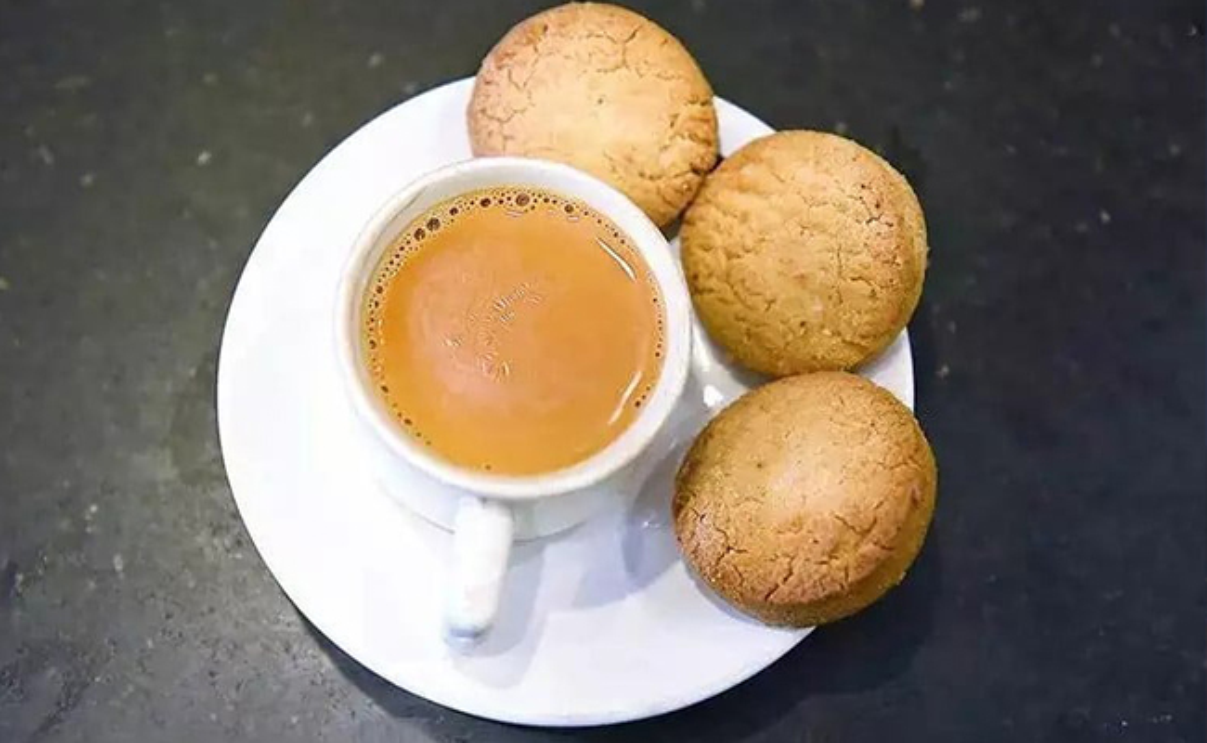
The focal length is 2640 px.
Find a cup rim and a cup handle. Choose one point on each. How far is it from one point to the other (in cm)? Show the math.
Cup rim: at (576, 190), depth ≈ 52.8 cm
Cup handle: at (478, 567), depth ≈ 49.2 cm
Gap in the image plane ≈ 7.5 cm
Depth gap = 52.8 - 49.2 = 3.6 cm
Total distance = √(gap in the image plane² + depth gap²) = √(7.5² + 3.6²) = 8.3 cm
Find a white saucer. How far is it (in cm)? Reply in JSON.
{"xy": [390, 560], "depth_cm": 54.1}
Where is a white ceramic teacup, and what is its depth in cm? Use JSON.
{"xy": [493, 493], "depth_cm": 50.1}
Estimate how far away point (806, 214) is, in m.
0.540
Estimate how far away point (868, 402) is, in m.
0.535
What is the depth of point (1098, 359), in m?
0.614
